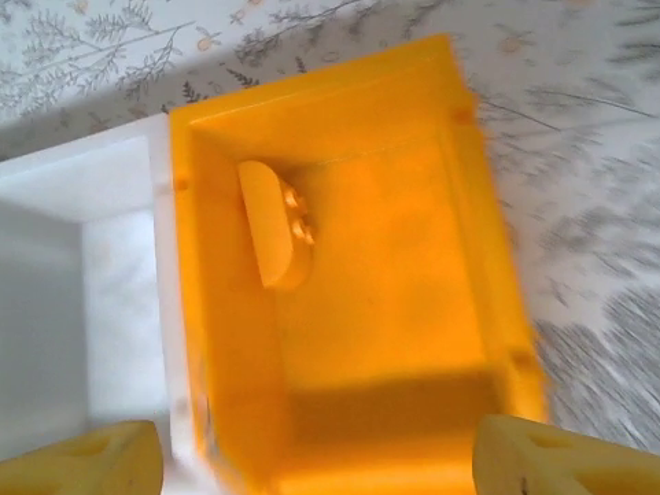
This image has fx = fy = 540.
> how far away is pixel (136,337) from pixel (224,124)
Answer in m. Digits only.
0.143
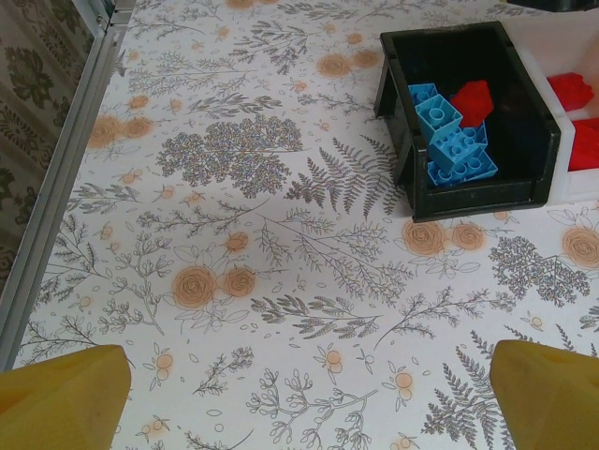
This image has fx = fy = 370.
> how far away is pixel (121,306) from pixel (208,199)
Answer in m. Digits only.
0.126
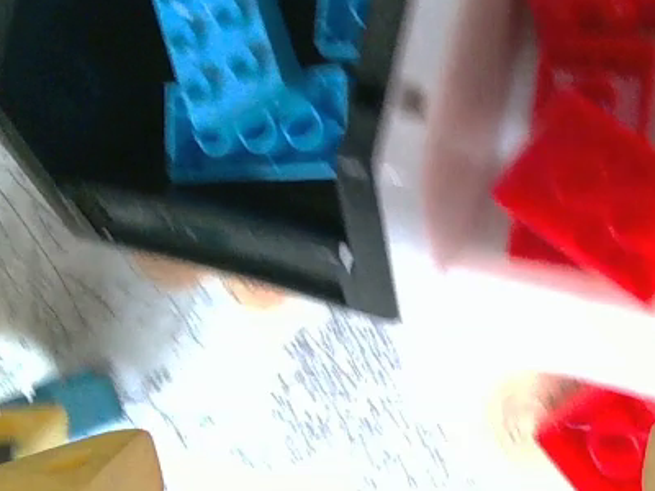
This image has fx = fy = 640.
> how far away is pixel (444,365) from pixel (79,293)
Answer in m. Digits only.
0.151
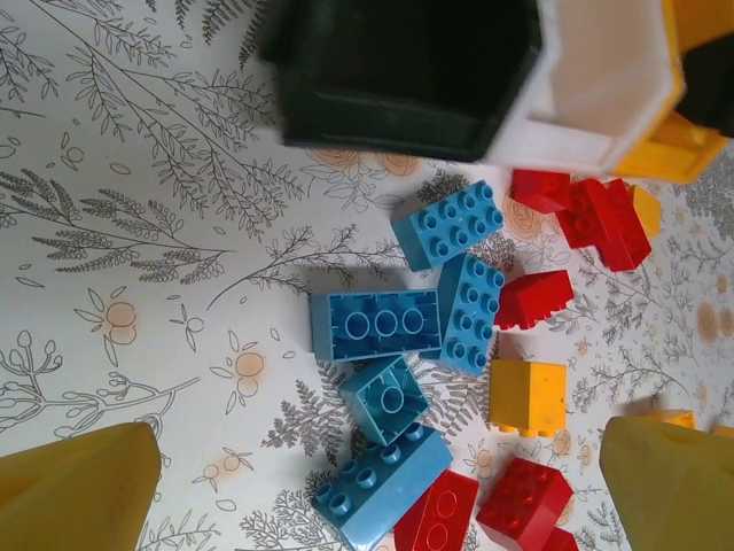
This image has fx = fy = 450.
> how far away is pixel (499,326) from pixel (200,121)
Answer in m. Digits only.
0.204
